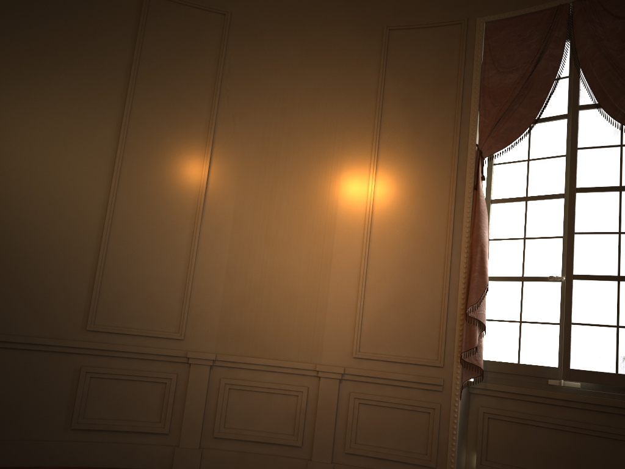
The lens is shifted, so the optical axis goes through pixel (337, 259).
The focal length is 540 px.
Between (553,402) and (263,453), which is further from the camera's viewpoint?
(263,453)

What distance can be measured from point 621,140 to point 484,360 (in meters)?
1.84

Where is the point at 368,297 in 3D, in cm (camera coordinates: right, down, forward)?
(25, 30, 426)

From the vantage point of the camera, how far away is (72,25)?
4186 millimetres

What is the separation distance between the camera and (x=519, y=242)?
4.12m

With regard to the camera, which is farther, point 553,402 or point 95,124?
point 95,124

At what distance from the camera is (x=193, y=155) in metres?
4.44

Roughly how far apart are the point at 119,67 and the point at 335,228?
2.15 meters

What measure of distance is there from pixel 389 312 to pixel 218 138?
2.00 metres

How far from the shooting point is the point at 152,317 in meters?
4.20

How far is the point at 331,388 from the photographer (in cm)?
415

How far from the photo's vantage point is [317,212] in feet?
14.6

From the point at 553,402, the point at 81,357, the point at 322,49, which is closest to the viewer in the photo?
the point at 553,402

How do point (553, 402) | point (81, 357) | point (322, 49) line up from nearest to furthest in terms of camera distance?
1. point (553, 402)
2. point (81, 357)
3. point (322, 49)

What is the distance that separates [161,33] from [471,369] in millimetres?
3658

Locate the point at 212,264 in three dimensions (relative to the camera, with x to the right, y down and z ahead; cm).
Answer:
(-100, 4, 435)

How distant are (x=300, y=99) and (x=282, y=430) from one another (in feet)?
8.92

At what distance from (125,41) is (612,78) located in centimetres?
369

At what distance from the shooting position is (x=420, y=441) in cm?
395

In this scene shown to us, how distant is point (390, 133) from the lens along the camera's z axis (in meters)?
4.46

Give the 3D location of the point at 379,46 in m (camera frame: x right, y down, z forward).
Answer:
(0.36, -1.82, 4.62)

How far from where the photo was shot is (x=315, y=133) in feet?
15.0
